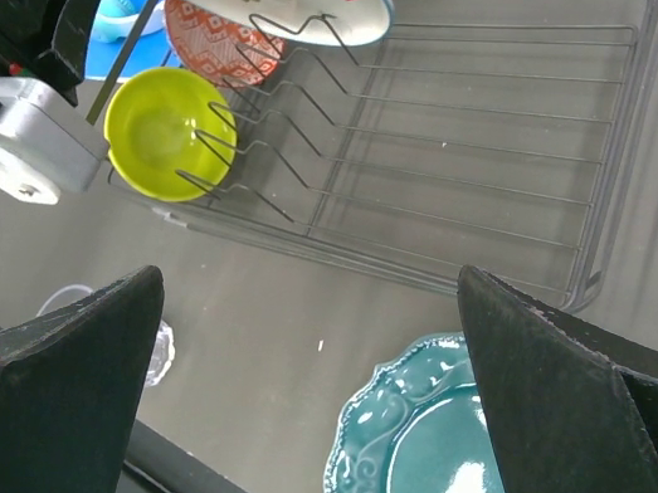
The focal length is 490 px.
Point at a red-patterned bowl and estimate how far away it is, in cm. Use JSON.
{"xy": [220, 39], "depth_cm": 45.4}
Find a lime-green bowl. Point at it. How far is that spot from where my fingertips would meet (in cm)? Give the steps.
Where the fingertips would meet: pixel (309, 276), depth ≈ 14.9 cm
Lime-green bowl: pixel (161, 133), depth ≈ 42.8 cm
Forward = object depth − fingertip depth = 42.8 − 14.9 = 27.9 cm
Right of the fingertips ≈ -13.6 cm
Down from the fingertips ≈ -8.6 cm
Total distance = √(forward² + right² + down²) = √(27.9² + (-13.6)² + (-8.6)²) = 32.2 cm
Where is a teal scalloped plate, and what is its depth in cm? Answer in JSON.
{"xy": [423, 443], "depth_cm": 31.3}
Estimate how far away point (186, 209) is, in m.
0.487
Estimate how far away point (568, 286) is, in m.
0.318
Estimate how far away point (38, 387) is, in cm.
8.3
